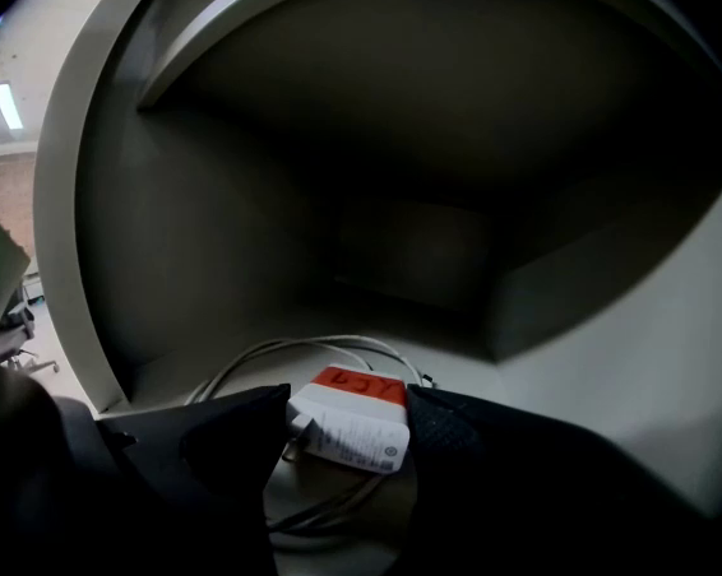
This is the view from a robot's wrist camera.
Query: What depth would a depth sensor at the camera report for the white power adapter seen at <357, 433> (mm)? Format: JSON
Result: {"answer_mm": 68}
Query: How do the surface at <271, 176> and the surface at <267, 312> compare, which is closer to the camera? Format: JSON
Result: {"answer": "surface at <271, 176>"}
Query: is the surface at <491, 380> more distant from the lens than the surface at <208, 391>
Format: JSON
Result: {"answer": true}
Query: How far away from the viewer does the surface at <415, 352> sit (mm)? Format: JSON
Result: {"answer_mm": 204}
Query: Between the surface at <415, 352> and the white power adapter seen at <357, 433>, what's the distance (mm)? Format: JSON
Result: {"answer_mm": 150}
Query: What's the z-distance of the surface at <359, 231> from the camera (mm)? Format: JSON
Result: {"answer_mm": 382}
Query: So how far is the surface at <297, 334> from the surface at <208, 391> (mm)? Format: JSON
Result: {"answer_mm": 105}
